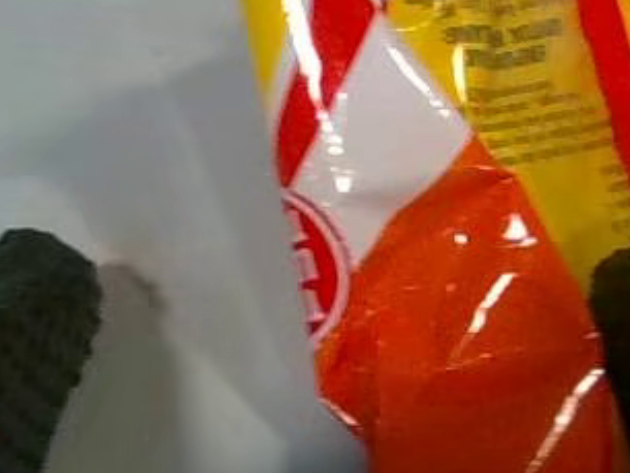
Point x=463, y=85 appears at a camera distance of 4.0 in.
The snack wrapper near x=529, y=124 appears at a camera distance of 4.0 in.
Point x=583, y=67 appears at a camera distance of 4.2 in.
Point x=540, y=259 appears at a camera distance of 3.6 in.
Point x=620, y=164 appears at a camera distance of 4.1 in.
Point x=571, y=77 appears at a camera distance of 4.2 in.
The range from the camera to point x=261, y=453 is 3.9 in.
Along the camera's viewing axis, point x=11, y=333 is 3.0 in out.
